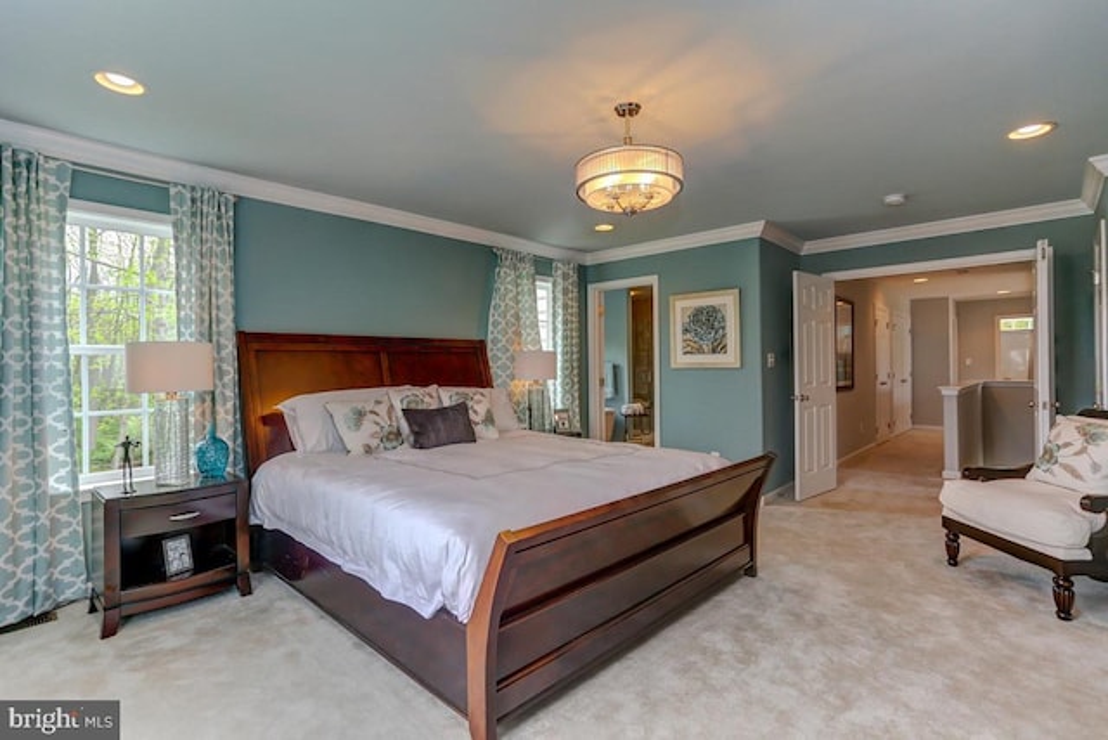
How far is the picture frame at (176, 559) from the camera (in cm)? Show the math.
Edges: (177, 535), (177, 578)
Real size ≈ 23.4 cm
Size in the image = 578 − 535 = 43 px
Focal length ≈ 540 px
Depth = focal length × real size / size in the image = 540 × 23.4 / 43 = 293.9 cm
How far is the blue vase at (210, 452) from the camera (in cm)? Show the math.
Edges: (211, 425), (211, 480)
Real size ≈ 31.3 cm
Size in the image = 480 − 425 = 55 px
Depth = focal length × real size / size in the image = 540 × 31.3 / 55 = 307.3 cm
